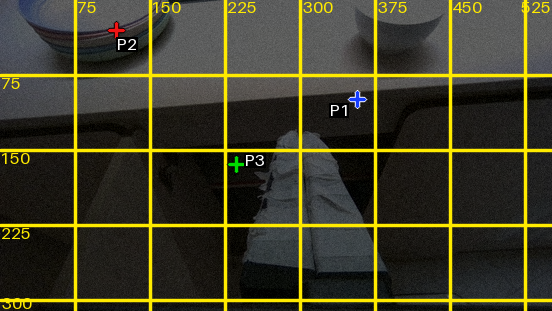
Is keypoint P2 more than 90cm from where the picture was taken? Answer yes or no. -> No.
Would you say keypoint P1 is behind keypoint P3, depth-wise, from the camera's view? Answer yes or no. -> No.
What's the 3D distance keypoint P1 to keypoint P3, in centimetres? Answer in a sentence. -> The distance is about 51.1cm.
